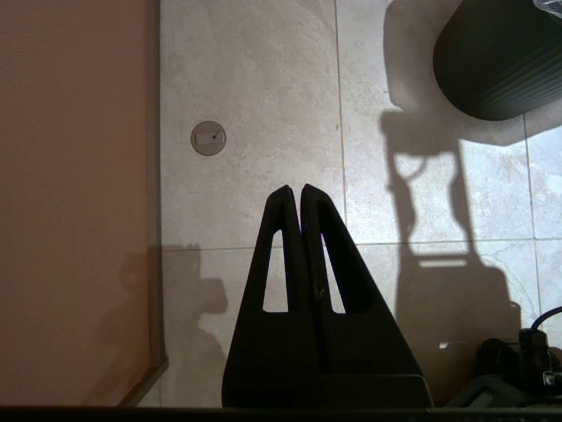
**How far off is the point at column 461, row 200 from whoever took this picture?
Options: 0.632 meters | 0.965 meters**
0.632 meters

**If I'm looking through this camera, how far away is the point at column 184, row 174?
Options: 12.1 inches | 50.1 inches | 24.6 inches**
24.6 inches

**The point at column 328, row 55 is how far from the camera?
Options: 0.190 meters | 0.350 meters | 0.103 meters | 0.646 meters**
0.646 meters

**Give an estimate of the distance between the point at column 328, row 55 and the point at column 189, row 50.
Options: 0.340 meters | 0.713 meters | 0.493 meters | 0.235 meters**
0.235 meters

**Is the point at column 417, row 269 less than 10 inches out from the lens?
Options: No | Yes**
No

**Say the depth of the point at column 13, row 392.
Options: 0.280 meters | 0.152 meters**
0.280 meters

